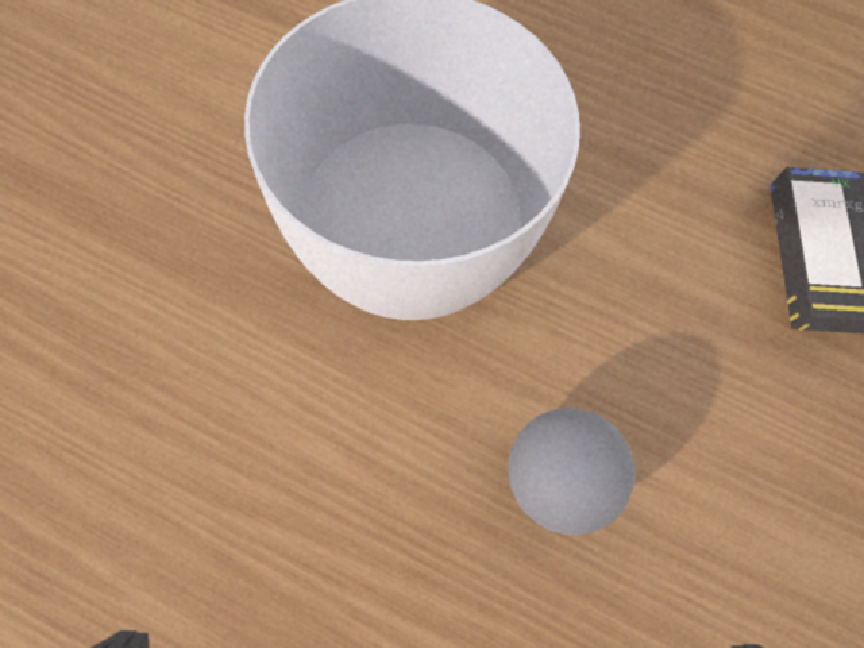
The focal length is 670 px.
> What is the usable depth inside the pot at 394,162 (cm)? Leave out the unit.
6
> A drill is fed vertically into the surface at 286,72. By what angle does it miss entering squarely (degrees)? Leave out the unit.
89
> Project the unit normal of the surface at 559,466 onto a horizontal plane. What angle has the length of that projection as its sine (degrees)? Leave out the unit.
23
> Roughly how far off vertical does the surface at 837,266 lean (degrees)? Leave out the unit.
90
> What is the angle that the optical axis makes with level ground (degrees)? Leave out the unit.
69
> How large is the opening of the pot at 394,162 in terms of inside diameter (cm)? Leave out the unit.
10
